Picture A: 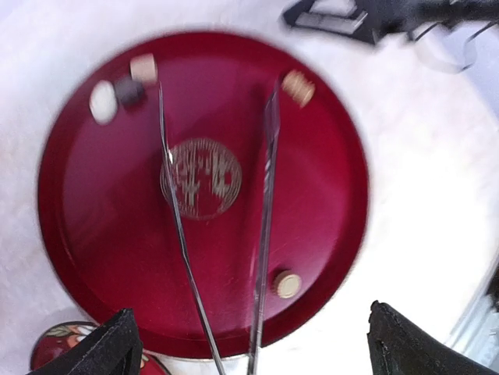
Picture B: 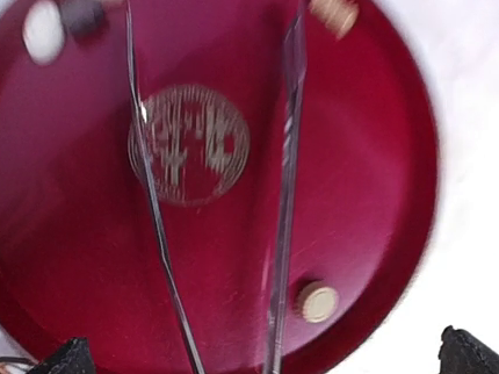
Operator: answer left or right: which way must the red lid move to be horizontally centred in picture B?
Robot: Right
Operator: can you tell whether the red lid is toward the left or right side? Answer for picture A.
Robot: Left
